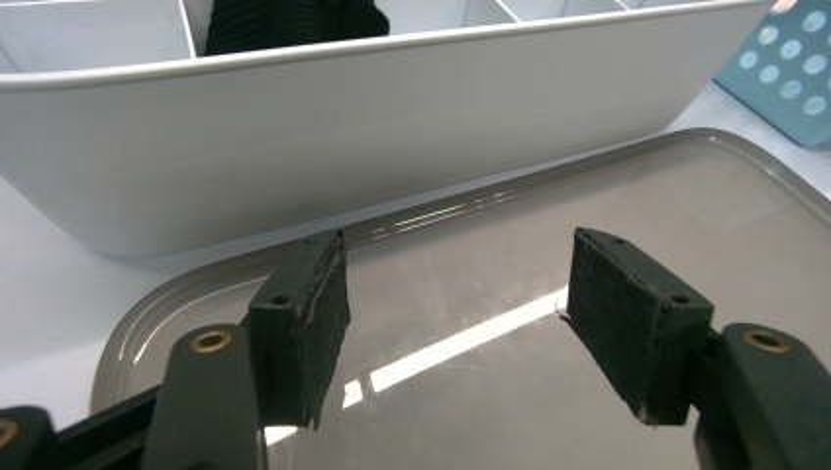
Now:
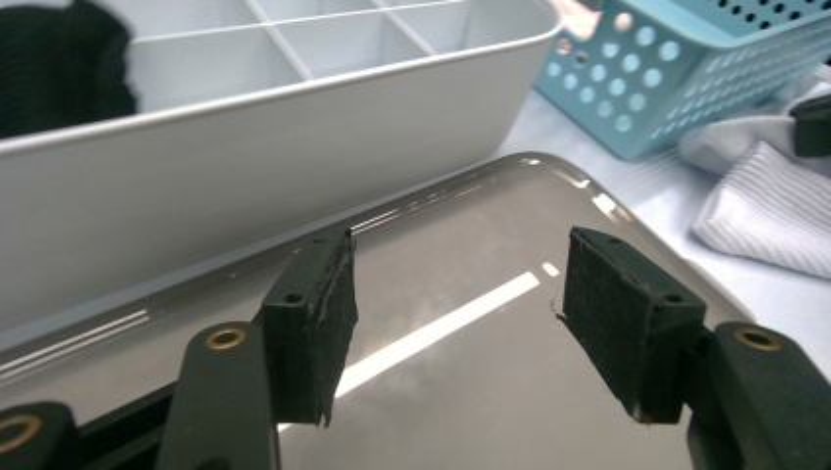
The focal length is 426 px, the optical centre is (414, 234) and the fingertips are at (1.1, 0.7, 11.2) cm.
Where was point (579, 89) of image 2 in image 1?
[760, 68]
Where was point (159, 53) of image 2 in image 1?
out of view
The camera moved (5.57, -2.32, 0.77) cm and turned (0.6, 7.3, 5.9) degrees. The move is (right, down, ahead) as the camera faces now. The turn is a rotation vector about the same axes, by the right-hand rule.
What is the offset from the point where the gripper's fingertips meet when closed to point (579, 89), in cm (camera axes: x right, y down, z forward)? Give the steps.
Same point in image 1: (760, 68)
Lens distortion: small
With the camera's turn undone = (760, 68) rotated by (-0.6, -7.3, -5.9) degrees = (661, 58)
Disparity in x = 661 - 579 = 82 px
Pixels from centre = 661 - 414 = 247 px
Depth = (focal length * move right - pixels from centre * move ahead) / disparity = (426 * 5.57 - 247 * 0.77) / 82 = (2372.82 - 190.19) / 82 = 2182.63 / 82 = 26.6 cm
Right of the camera = (x - centre x) * depth / focal length = (579 - 414) * 26.6 / 426 = 10.3 cm
Down from the camera = (y - centre y) * depth / focal length = (89 - 234) * 26.6 / 426 = -9.1 cm
From the fingertips = (right, down, depth) - fingertips = (10.3, -9.1, 26.6) - (1.1, 0.7, 11.2) = (9.2, -9.8, 15.4) cm
Is that point where the fingertips would close? no
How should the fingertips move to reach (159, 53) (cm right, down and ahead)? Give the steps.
Same point in image 1: out of view, so can't triangulate
Depth ≈ 17.2 cm
Right of the camera = (x - centre x) * depth / focal length = (159 - 414) * 17.2 / 426 = -10.3 cm
Down from the camera = (y - centre y) * depth / focal length = (53 - 234) * 17.2 / 426 = -7.3 cm
From the fingertips = (right, down, depth) - fingertips = (-10.3, -7.3, 17.2) - (1.1, 0.7, 11.2) = (-11.4, -8.0, 6.0) cm
Is that point where the fingertips would close? no
